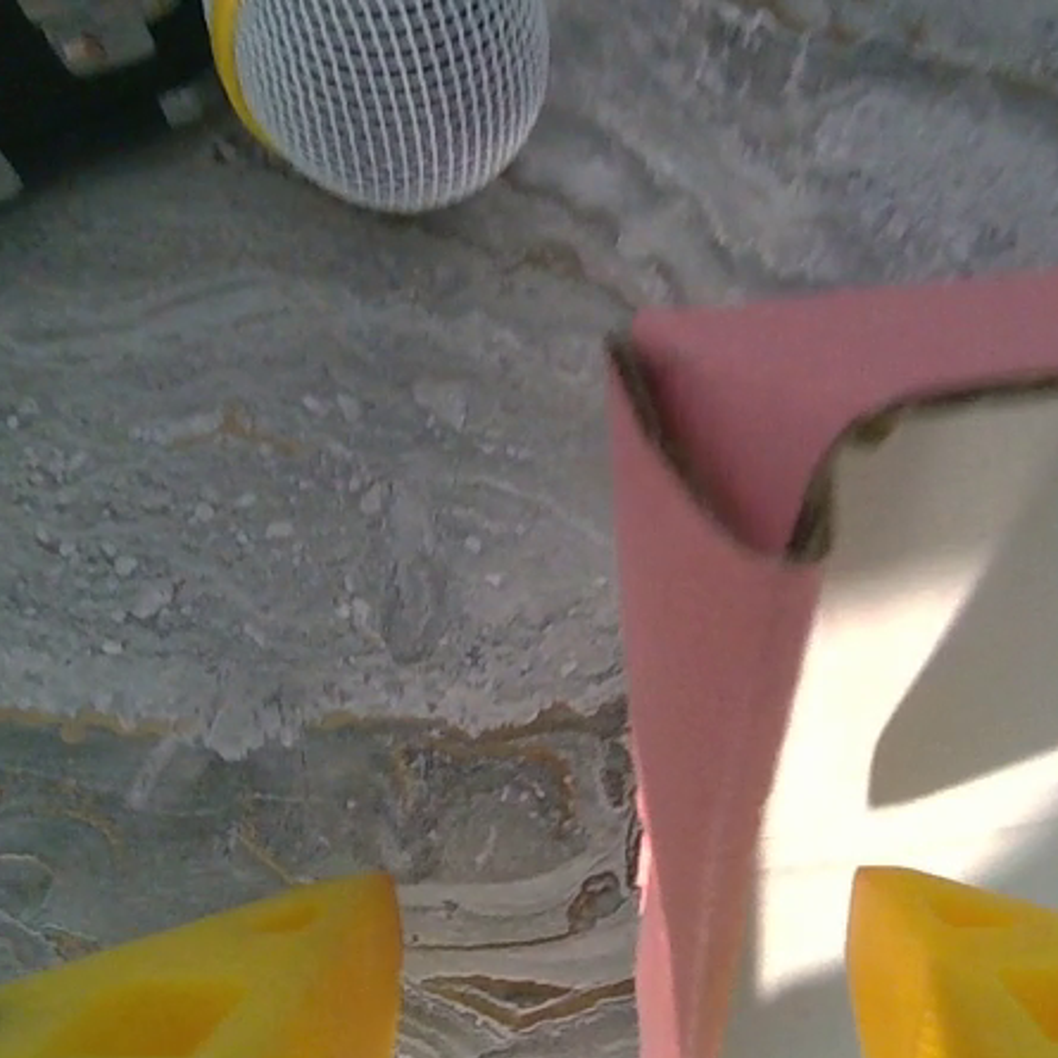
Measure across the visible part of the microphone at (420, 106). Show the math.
Actual size ≈ 4.7 cm
Endpoints: (234, 106), (540, 106)
Apparent size = 540 - 234 = 306 px
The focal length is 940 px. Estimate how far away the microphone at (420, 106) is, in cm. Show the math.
Distance = focal length × actual size / apparent size = 940 × 4.7 / 306 = 14.4 cm
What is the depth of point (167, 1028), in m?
0.072
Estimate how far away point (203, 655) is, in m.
0.147
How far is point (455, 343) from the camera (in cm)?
16.3
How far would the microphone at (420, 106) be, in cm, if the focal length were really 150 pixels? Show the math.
Distance = focal length × actual size / apparent size = 150 × 4.7 / 306 = 2.3 cm
